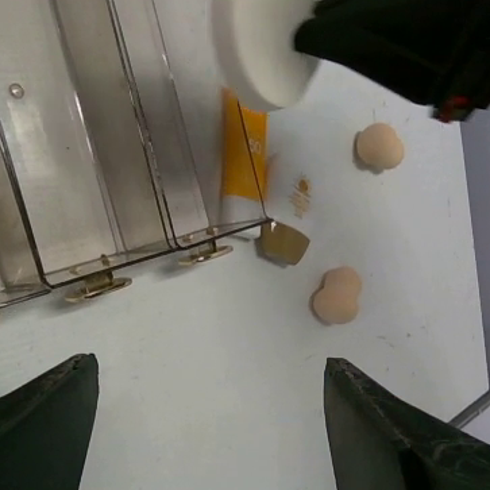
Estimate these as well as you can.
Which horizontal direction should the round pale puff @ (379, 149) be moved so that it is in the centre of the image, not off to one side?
left
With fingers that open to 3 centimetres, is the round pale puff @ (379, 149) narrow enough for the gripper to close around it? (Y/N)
N.
